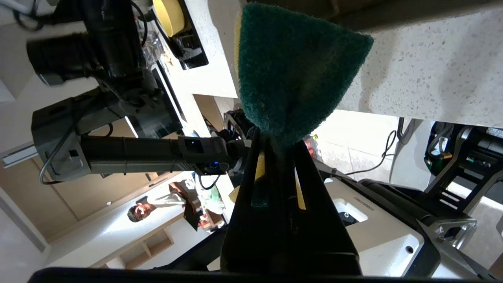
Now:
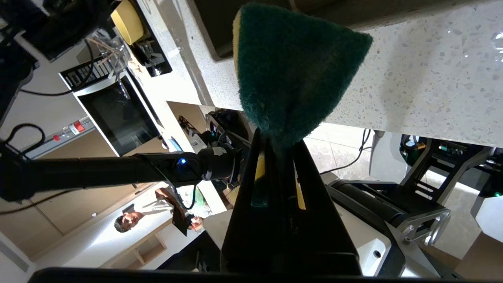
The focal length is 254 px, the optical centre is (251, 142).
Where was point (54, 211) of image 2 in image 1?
[72, 197]
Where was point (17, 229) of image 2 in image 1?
[37, 210]
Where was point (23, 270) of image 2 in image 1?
[40, 250]
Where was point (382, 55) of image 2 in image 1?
[447, 46]
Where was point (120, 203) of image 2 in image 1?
[134, 194]
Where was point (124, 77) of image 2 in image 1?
[154, 70]
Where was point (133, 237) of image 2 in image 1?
[143, 229]
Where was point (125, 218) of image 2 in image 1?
[138, 208]
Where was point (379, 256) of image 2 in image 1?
[411, 252]
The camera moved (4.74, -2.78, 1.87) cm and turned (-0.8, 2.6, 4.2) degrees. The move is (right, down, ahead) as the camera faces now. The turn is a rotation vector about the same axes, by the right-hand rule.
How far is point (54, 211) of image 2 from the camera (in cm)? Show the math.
In image 1: (72, 197)
Lens distortion: small
Corrected for the turn = (72, 197) rotated by (0.8, -2.6, -4.2) degrees = (59, 209)
Shift in x = 59 - 54 = 5 px, too small to triangulate
Depth by eye ~ 280.3 cm
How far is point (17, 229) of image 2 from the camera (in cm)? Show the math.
In image 1: (37, 210)
Lens distortion: small
Corrected for the turn = (37, 210) rotated by (0.8, -2.6, -4.2) degrees = (23, 225)
Shift in x = 23 - 17 = 6 px, too small to triangulate
Depth by eye ~ 265.8 cm
